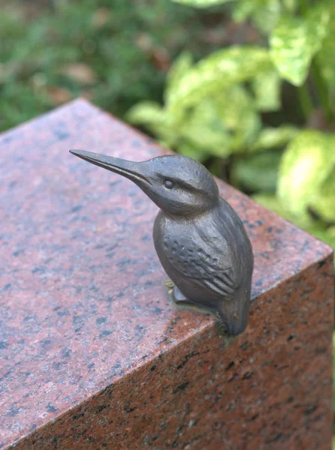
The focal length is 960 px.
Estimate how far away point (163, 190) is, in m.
0.563
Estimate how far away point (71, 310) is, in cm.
61.7
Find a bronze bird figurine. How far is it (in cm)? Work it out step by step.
Pixel: (193, 234)
Endpoints: (146, 160), (247, 319)
Size in the image = √((247 − 146)² + (319 − 160)²) = 188 px
Actual size ≈ 11.2 cm
Depth = focal length × actual size ÷ size in the image = 960 × 11.2 ÷ 188 = 57.2 cm
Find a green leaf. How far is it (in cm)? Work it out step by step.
Pixel: (218, 75)
Endpoints: (169, 99), (267, 51)
Size in the image = √((267 − 169)² + (99 − 51)²) = 109 px
Actual size ≈ 9.8 cm
Depth = focal length × actual size ÷ size in the image = 960 × 9.8 ÷ 109 = 86.3 cm
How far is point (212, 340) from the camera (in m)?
0.611
